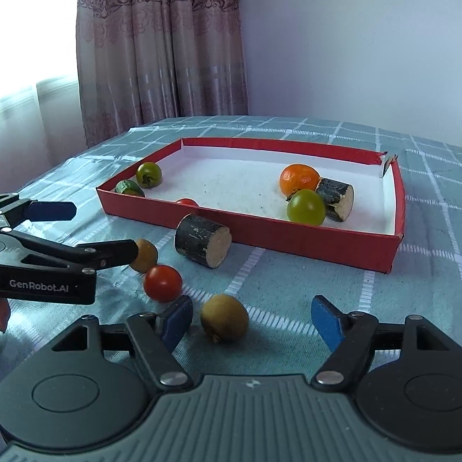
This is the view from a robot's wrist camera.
1. Which direction should the yellow-brown round fruit at [224, 318] be nudged, right or left, to bring it sideways toward the orange at [297, 177] in the picture?
A. left B. right
B
2. Of the green tomato at [305, 207] and the yellow-brown round fruit at [224, 318], how many sit further left in the photo than the yellow-brown round fruit at [224, 318]: one or none?
A. one B. none
B
3. Does the green tomato at [305, 207] fail to be farther from the camera than the yellow-brown round fruit at [224, 318]?
A. yes B. no
B
